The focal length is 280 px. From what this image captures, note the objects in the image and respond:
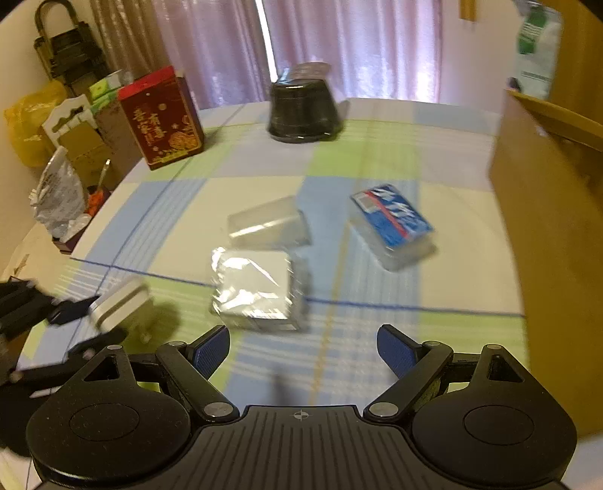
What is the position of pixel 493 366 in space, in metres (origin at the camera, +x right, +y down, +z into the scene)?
(0.063, 0.035, 0.072)

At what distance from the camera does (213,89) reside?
4.235 feet

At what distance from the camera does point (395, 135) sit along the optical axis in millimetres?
391

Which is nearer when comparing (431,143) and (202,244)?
(202,244)

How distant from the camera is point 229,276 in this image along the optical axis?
0.226 metres

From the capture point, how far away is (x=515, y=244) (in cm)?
22.6

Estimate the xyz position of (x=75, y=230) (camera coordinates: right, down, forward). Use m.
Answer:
(-0.812, -0.108, 0.774)

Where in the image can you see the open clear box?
(260, 279)

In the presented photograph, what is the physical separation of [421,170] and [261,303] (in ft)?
0.875

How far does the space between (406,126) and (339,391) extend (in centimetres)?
41.6

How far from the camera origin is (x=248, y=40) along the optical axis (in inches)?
41.42

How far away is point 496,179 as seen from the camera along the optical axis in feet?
0.911

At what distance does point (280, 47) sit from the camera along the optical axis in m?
1.079

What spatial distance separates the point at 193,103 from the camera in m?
0.400

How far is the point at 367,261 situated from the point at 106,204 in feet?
1.456

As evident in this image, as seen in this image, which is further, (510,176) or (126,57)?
(126,57)

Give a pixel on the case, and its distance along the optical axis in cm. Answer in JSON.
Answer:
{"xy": [119, 303], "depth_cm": 18.8}

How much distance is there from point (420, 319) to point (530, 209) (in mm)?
148

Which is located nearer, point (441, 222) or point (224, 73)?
point (441, 222)
